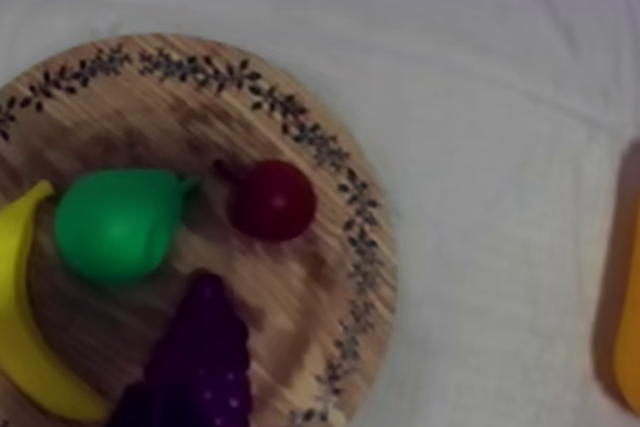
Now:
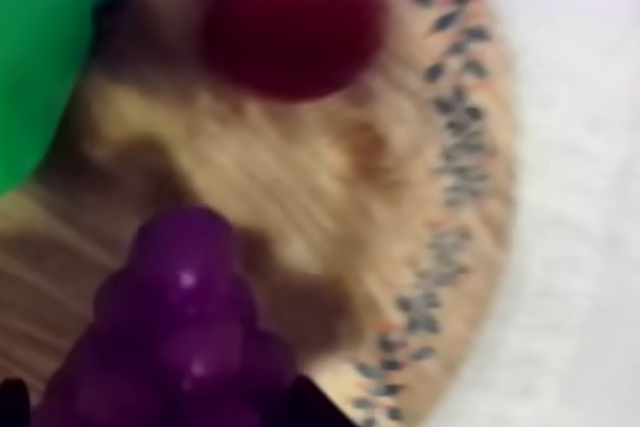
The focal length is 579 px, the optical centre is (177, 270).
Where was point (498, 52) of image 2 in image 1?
[382, 212]
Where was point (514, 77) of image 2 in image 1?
[392, 224]
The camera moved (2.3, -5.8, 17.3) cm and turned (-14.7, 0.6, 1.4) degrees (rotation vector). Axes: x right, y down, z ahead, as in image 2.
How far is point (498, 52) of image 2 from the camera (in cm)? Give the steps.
Match in image 1: (382, 212)
Lens distortion: too large to triangulate
Estimated depth ≈ 14.6 cm
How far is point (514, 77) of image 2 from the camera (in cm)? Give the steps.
Match in image 1: (392, 224)
Lens distortion: too large to triangulate
Estimated depth ≈ 15.0 cm
